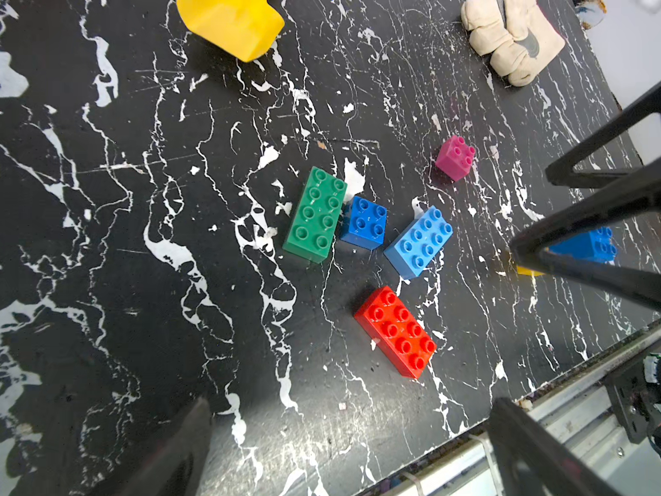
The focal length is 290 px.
- Reading the photo as a north-up map, which of the pink brick at [453, 161] or the green brick at [308, 241] would you reach first when walking in from its northern edge?
= the pink brick
- If you average the pixel positions of the green brick at [308, 241] and the blue brick at [414, 249], is the result to the right or left of the blue brick at [414, 249]?
= left
- On a centred gripper, which side is a bumper pad against the pink brick at [453, 161] least needed, right or left?
= left
- Would the green brick at [308, 241] have to shift right in the image to move horizontally toward the blue brick at [414, 249]?
= yes
